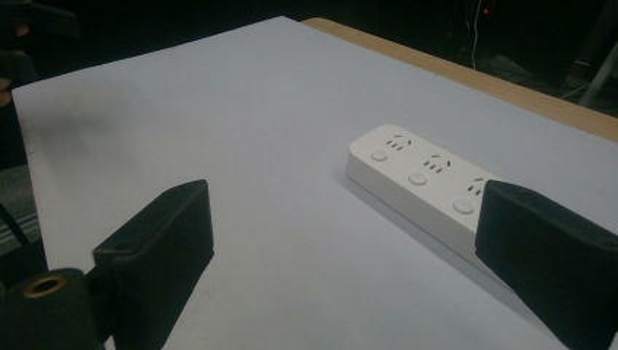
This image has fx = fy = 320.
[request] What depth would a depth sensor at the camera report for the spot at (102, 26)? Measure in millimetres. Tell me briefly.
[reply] Depth: 863 mm.
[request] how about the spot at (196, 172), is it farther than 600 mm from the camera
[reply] no
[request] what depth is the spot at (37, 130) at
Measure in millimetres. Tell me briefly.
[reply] About 388 mm from the camera.
